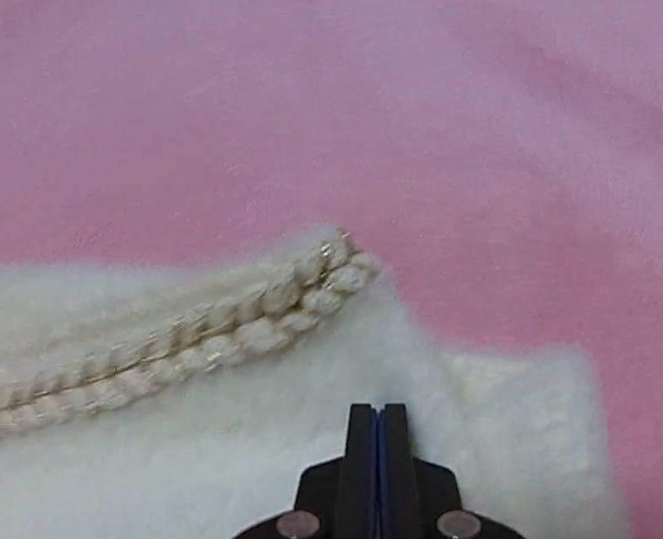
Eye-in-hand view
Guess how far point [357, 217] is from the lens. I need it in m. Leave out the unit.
0.136

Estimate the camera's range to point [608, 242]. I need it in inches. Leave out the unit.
4.7

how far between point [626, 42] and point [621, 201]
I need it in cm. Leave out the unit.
7.7

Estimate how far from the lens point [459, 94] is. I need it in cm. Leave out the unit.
15.5

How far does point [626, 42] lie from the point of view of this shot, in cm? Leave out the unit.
15.6

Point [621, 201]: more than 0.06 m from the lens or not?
yes

